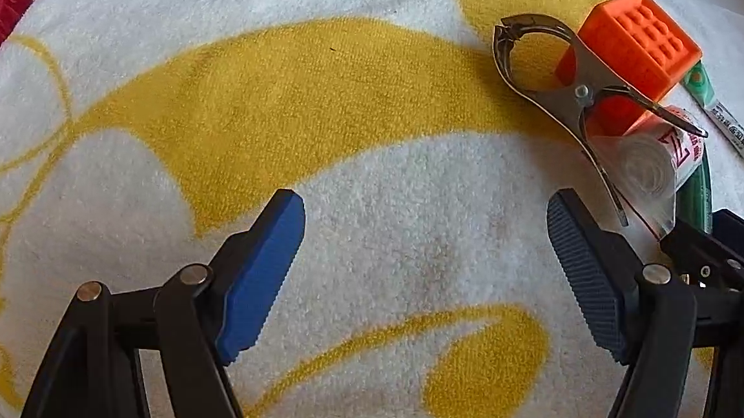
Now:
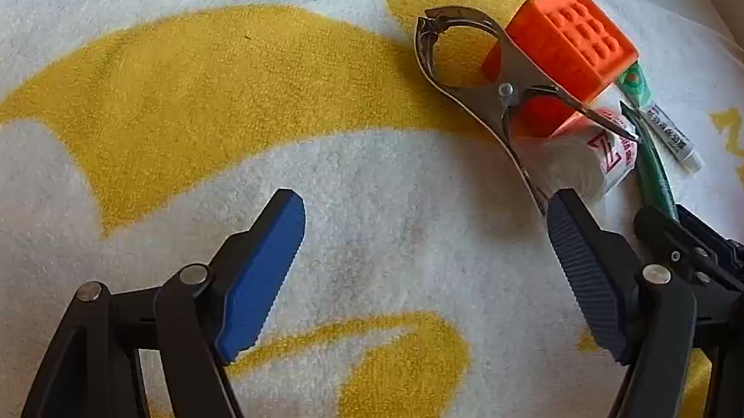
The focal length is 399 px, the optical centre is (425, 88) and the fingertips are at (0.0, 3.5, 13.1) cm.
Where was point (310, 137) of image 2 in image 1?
[399, 141]
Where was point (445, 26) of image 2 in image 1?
[520, 33]
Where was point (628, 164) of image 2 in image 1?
[696, 159]
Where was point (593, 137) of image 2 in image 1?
[664, 133]
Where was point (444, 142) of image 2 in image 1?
[524, 143]
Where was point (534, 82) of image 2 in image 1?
[607, 83]
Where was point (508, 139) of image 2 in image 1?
[585, 139]
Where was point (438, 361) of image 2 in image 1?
[519, 351]
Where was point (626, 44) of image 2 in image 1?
[690, 44]
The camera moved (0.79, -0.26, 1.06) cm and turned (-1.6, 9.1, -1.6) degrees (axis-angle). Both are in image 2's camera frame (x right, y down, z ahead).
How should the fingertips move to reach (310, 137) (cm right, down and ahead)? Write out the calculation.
In image 1: (399, 141)
Lens distortion: too large to triangulate
Depth by eye ~ 15.8 cm
Right of the camera ~ -4.7 cm
Down from the camera ~ 2.0 cm
Offset = (right, down, depth) - fingertips = (-4.7, 2.0, 15.8) - (0.0, 3.5, 13.1) = (-4.7, -1.5, 2.7) cm
Would the fingertips close on that exact spot? no
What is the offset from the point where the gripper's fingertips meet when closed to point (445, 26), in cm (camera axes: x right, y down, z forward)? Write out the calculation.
In image 1: (520, 33)
Lens distortion: too large to triangulate
Depth by eye ~ 19.8 cm
Right of the camera = (x - centre x) * depth / focal length = (445 - 425) * 19.8 / 399 = 1.0 cm
Down from the camera = (y - centre y) * depth / focal length = (26 - 88) * 19.8 / 399 = -3.1 cm
Offset = (right, down, depth) - fingertips = (1.0, -3.1, 19.8) - (0.0, 3.5, 13.1) = (1.0, -6.6, 6.7) cm
Would the fingertips close on that exact spot? no
